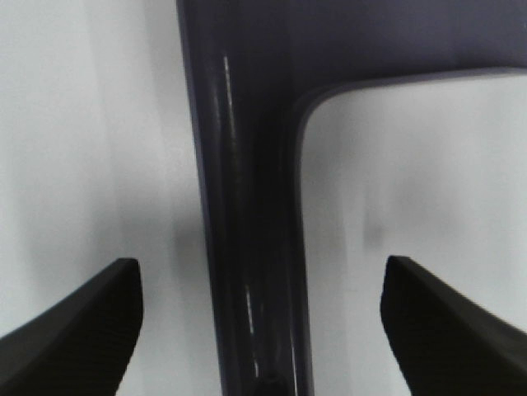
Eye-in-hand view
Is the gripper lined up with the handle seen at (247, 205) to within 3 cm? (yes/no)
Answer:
Yes.
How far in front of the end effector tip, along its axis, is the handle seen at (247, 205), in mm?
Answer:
I'd say 22 mm.
